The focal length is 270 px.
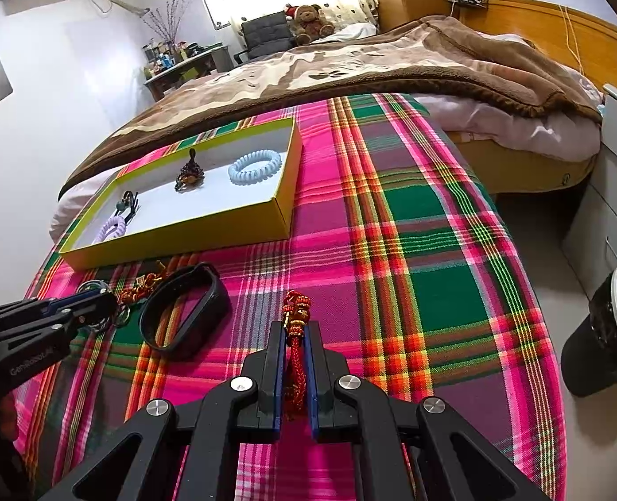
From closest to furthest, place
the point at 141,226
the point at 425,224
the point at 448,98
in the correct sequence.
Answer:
1. the point at 425,224
2. the point at 141,226
3. the point at 448,98

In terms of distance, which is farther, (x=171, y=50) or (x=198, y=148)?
(x=171, y=50)

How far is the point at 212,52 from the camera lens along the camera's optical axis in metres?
1.77

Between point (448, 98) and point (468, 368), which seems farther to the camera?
point (448, 98)

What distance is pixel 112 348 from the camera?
6.05 inches

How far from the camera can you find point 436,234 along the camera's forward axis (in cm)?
15.8

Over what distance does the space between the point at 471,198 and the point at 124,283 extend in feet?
0.94

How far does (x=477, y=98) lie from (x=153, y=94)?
2.61 metres

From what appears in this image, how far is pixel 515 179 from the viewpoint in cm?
50.1

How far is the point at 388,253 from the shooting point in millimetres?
157

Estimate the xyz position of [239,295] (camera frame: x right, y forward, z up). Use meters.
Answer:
(-0.042, 0.163, -0.028)

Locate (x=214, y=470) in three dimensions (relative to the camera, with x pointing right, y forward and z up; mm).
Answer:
(-18, 39, -44)

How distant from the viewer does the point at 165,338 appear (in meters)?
0.15

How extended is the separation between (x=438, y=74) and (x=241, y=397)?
0.58 m

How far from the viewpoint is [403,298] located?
0.14 m

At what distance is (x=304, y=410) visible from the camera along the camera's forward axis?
3.61 inches

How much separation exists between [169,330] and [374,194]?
0.17m

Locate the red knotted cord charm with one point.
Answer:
[297,318]
